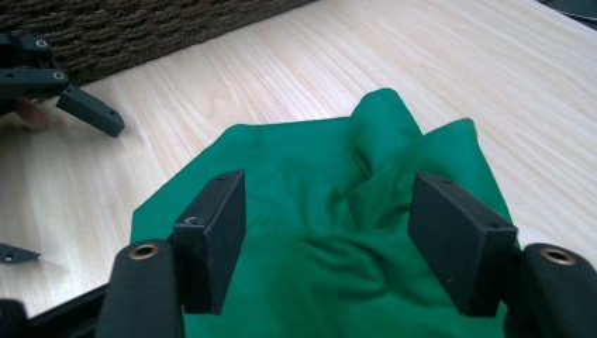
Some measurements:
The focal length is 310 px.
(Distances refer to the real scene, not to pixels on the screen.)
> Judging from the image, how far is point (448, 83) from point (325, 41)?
12 centimetres.
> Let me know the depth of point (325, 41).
29 centimetres.
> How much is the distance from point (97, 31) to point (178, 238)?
24 centimetres.
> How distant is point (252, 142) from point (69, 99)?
12 centimetres.
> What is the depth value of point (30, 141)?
23 centimetres.
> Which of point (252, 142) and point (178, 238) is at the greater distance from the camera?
Point (252, 142).
